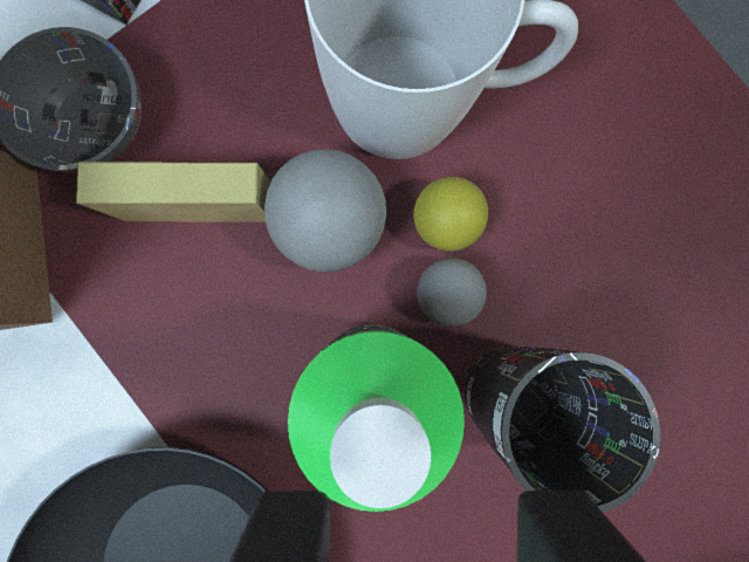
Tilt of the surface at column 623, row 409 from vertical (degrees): 2°
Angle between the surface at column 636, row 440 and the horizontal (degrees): 89°
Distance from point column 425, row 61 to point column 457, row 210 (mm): 111 mm
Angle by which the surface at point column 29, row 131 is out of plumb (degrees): 32°
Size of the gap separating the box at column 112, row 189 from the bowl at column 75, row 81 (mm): 6 mm
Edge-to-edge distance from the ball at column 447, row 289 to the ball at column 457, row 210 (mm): 4 mm
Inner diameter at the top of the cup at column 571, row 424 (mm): 61 mm
